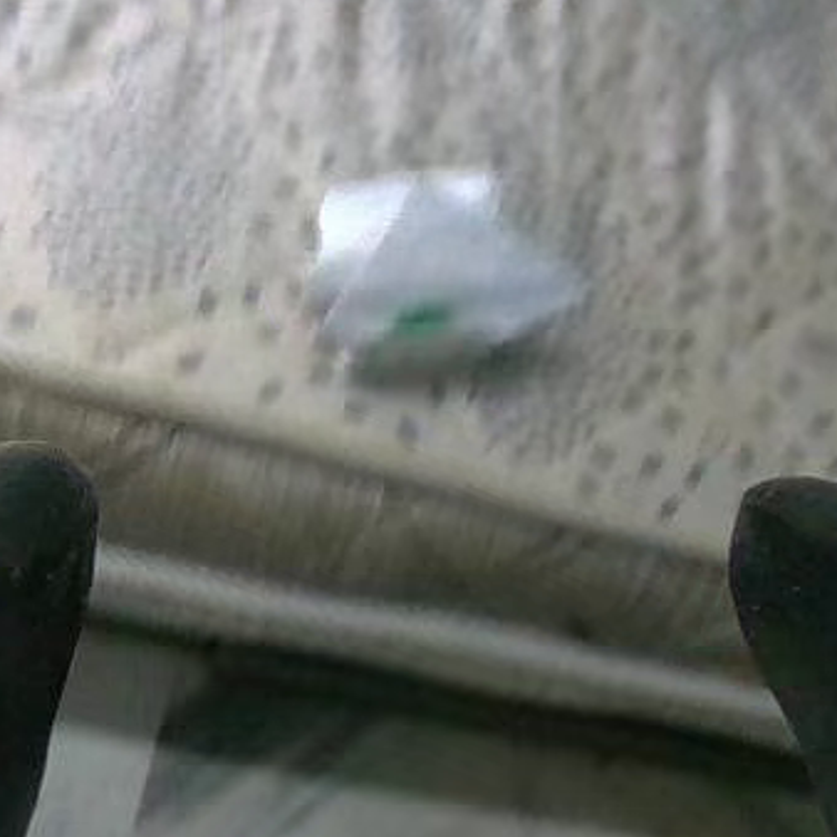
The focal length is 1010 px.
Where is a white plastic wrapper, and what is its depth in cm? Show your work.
Location: (424, 281)
Endpoints: (310, 289), (540, 253)
Apparent size = √((540 - 310)² + (289 - 253)²) = 233 px
True size ≈ 7.8 cm
Distance from the camera = focal length · true size / apparent size = 1010 · 7.8 / 233 = 33.8 cm
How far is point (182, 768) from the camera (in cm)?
70.2
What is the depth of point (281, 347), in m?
0.334
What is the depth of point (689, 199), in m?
0.375
